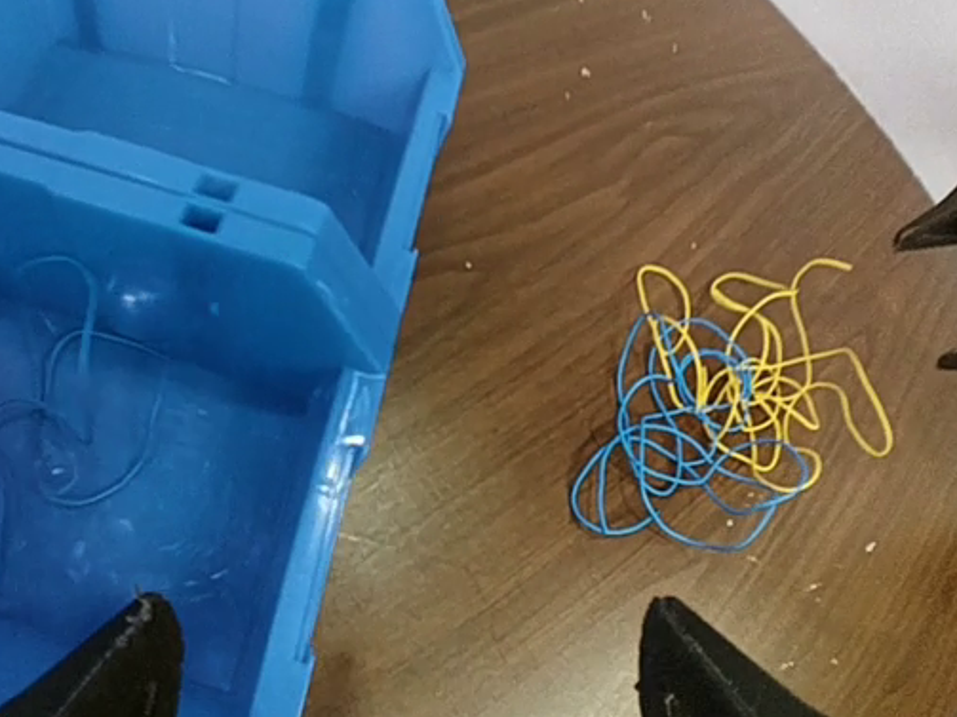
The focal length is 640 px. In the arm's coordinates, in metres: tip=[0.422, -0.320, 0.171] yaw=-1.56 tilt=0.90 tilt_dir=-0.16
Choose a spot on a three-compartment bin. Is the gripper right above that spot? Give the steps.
Three-compartment bin: at (105, 172)
Where the gripper would land: (321, 614)
Offset right in the image ≈ -0.079 m
Offset up in the image ≈ 0.112 m
Image right, in the arm's axes = (cos(yaw), sin(yaw)) = (cos(-1.56), sin(-1.56)) = (0.011, -1.000)
Image up, in the arm's axes = (-sin(yaw), cos(yaw)) = (1.000, 0.011)
Move = offset right × image right + offset up × image up = -0.079 × (0.011, -1.000) + 0.112 × (1.000, 0.011) = (0.111, 0.080) m
Goal = tip + move = (0.422, -0.320) + (0.111, 0.080) = (0.533, -0.240) m
Length of the move = √(0.111² + 0.080²) = 0.137 m
Lined up (within 0.02 m)? 0.137 ≥ 0.02, so no
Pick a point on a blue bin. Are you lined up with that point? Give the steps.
Blue bin: at (202, 40)
Where the gripper would land: (321, 614)
Offset right in the image ≈ -0.082 m
Offset up in the image ≈ 0.259 m
Image right, in the arm's axes = (cos(yaw), sin(yaw)) = (cos(-1.56), sin(-1.56)) = (0.011, -1.000)
Image up, in the arm's axes = (-sin(yaw), cos(yaw)) = (1.000, 0.011)
Move = offset right × image right + offset up × image up = -0.082 × (0.011, -1.000) + 0.259 × (1.000, 0.011) = (0.258, 0.085) m
Goal = tip + move = (0.422, -0.320) + (0.258, 0.085) = (0.680, -0.235) m
Length of the move = √(0.258² + 0.085²) = 0.272 m
Lined up (within 0.02 m)? 0.272 ≥ 0.02, so no
